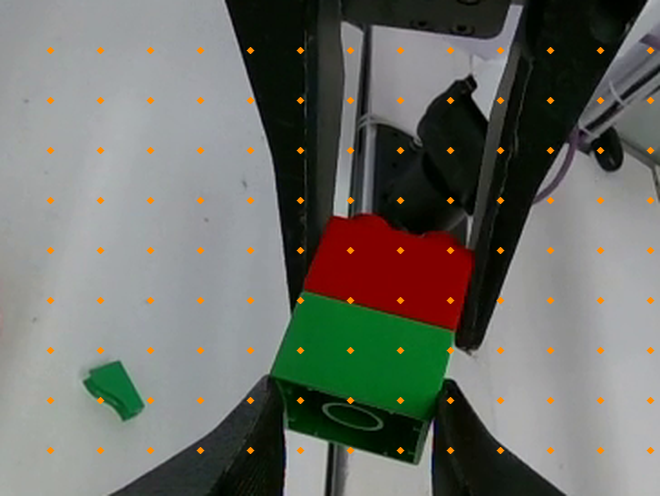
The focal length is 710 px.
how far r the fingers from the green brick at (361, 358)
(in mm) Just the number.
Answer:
14
